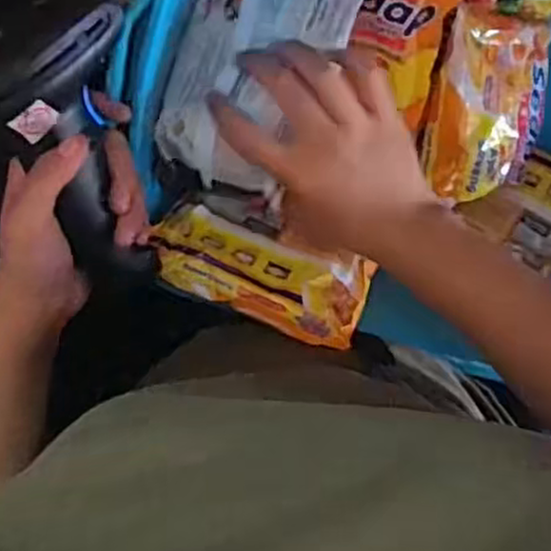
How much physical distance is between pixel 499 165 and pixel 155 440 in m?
0.368

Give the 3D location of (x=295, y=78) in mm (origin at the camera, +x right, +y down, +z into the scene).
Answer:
(11, -108, 406)

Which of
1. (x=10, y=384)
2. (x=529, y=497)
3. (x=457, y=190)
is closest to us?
(x=529, y=497)

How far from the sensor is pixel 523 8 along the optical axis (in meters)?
0.531

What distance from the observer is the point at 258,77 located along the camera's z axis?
1.391 ft

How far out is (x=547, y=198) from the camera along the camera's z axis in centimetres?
58.5

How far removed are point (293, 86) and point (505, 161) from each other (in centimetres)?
20.8

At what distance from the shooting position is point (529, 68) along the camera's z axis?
1.733ft

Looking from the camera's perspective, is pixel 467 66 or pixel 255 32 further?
pixel 467 66

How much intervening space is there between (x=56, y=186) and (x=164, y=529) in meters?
0.201

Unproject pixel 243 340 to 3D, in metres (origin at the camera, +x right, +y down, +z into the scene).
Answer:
(-0.022, 0.043, 0.490)

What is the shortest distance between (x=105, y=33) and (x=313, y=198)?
144 millimetres

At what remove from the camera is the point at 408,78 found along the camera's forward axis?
475mm

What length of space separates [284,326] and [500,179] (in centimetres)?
21.3

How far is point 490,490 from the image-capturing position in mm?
258

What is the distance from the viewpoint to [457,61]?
0.495 meters

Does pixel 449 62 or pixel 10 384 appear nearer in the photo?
pixel 10 384

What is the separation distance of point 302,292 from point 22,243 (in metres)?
0.170

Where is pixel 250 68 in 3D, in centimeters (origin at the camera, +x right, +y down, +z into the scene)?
(-1.4, -11.9, 42.4)

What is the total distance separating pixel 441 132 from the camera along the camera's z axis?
1.716ft

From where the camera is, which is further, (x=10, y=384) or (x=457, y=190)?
(x=457, y=190)

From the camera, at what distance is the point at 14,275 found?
0.395m

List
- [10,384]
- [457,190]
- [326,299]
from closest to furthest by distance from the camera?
[10,384] → [326,299] → [457,190]
